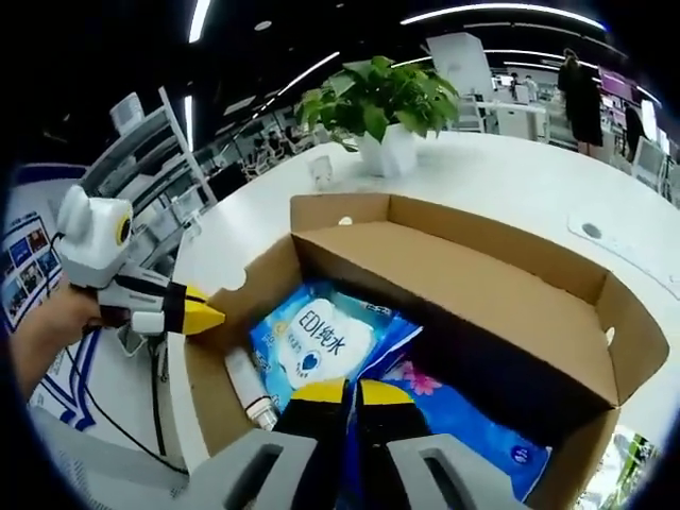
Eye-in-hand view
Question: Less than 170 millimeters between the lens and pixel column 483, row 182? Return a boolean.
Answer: False

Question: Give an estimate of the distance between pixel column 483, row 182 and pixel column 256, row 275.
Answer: 43.4 centimeters.

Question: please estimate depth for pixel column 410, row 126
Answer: 36.0 centimeters.

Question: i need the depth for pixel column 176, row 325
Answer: 14.8 centimeters.

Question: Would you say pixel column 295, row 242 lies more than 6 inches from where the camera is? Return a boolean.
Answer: True

